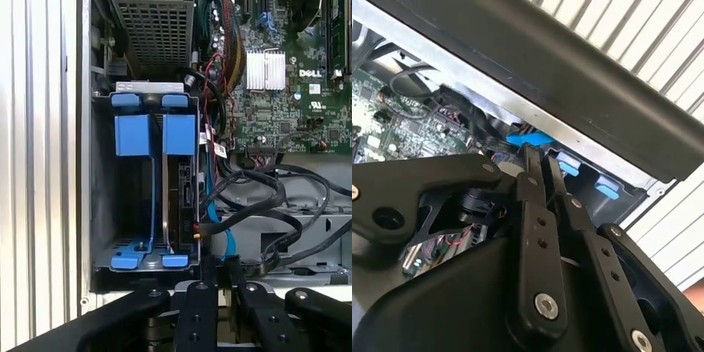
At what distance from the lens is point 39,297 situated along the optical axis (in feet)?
1.118

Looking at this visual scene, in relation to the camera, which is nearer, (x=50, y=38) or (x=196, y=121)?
(x=196, y=121)

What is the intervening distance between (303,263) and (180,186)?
13.6 centimetres

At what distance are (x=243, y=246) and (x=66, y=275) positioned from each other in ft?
0.703

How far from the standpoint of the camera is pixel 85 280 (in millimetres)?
180

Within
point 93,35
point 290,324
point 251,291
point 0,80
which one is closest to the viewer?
point 290,324

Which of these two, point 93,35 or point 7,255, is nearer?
point 93,35

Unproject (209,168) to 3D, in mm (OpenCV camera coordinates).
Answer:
(31, -7, 261)

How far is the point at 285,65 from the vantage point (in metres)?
0.327

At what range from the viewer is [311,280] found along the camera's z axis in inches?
8.27

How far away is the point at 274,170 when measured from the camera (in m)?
0.319

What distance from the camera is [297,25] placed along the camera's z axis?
29.8cm

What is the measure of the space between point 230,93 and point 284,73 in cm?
9.1

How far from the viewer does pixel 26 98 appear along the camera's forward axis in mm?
347

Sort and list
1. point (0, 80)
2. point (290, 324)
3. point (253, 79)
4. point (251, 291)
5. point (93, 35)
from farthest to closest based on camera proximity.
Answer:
1. point (0, 80)
2. point (253, 79)
3. point (93, 35)
4. point (251, 291)
5. point (290, 324)

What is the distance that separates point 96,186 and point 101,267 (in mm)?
56

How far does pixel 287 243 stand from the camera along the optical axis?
240mm

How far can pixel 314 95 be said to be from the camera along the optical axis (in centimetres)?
32.7

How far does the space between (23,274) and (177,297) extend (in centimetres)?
30.1

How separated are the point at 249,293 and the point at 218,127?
0.201m

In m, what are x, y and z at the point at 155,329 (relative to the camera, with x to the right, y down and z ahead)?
(-0.007, 0.052, 0.097)

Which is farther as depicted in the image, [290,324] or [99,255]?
[99,255]

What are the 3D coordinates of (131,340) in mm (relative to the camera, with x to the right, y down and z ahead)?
(-15, 55, 96)
